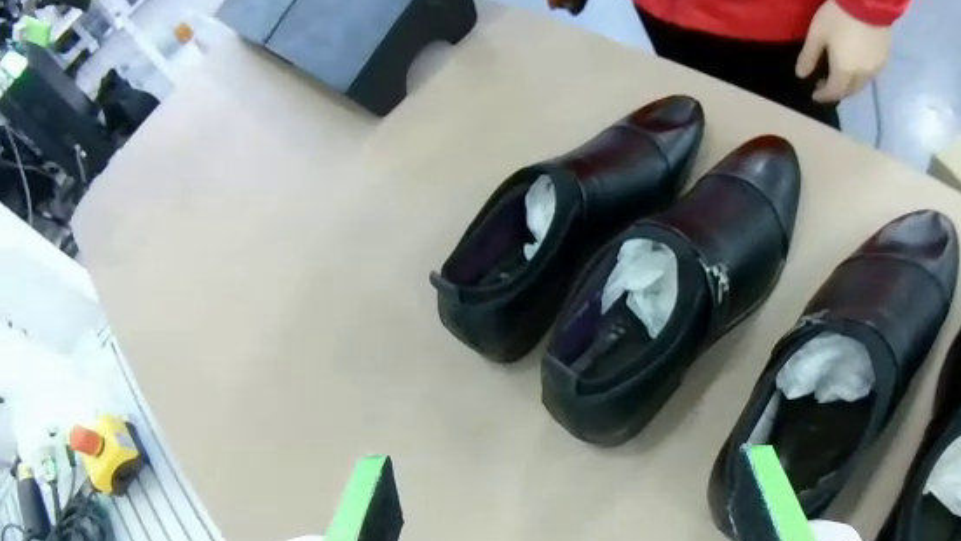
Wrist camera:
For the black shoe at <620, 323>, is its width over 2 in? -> Yes
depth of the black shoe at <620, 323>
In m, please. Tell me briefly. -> In this image, the depth of the black shoe at <620, 323> is roughly 0.430 m.
